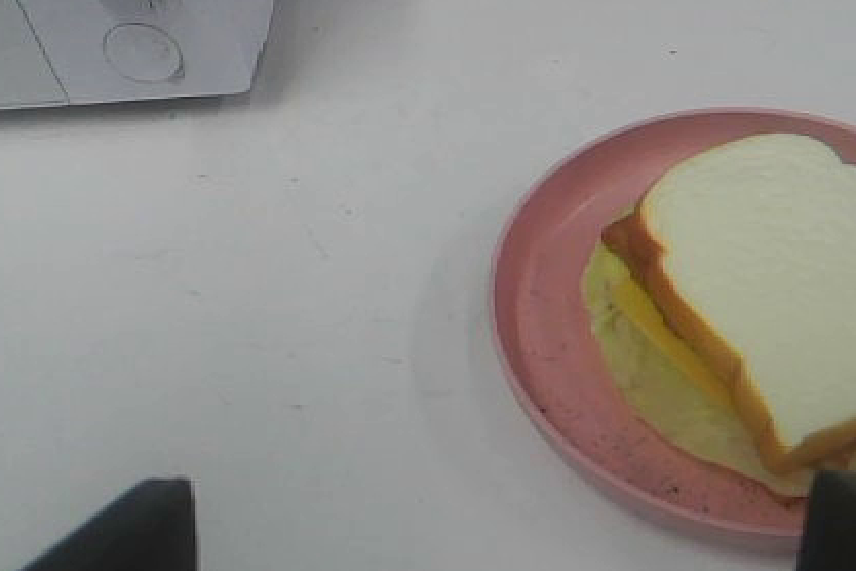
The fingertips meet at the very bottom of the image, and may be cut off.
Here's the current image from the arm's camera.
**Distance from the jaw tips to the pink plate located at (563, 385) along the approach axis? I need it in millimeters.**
The pink plate located at (563, 385) is 267 millimeters ahead.

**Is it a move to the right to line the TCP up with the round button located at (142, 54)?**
No

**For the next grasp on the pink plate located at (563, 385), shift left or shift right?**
I'm going with right.

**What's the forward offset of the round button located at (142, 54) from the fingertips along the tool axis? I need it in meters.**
About 0.405 meters along the axis.

